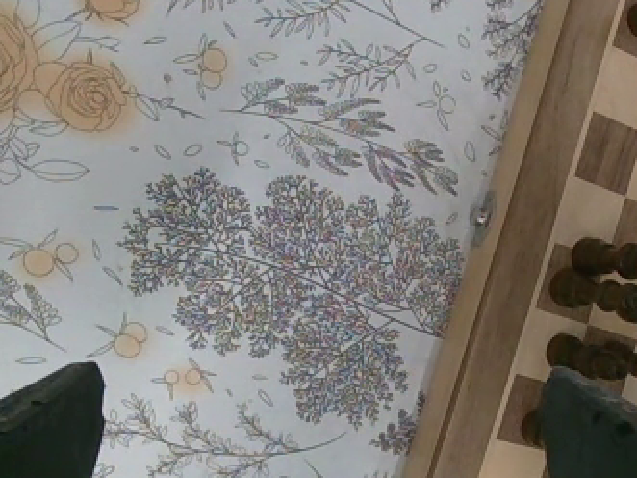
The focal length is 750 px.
Query: Depth reading at the point at (306,85)?
1) 0.323 meters 2) 0.498 meters
Result: 1
Query: How much distance separates the camera from the point at (616,382)?
1) 0.225 meters 2) 0.543 meters 3) 0.144 meters 4) 0.349 meters
Result: 4
Query: What's the camera's distance to the point at (116,159)?
1) 1.114 meters 2) 0.719 meters 3) 0.300 meters 4) 0.464 meters
Result: 3
Query: The point at (491,199): more than 0.5 meters from the lens or not?
1) Yes 2) No
Result: 2
Query: Estimate the real-world distance between the point at (116,159) and the point at (562,160).
1) 0.192 meters 2) 0.409 meters
Result: 1
Query: Let me know the depth of the point at (562,160).
1) 0.163 meters 2) 0.335 meters
Result: 2
Query: Tell me how far into the scene the point at (285,388) sits, measured from the camera.
1) 0.326 meters 2) 0.117 meters 3) 0.195 meters 4) 0.543 meters
Result: 1
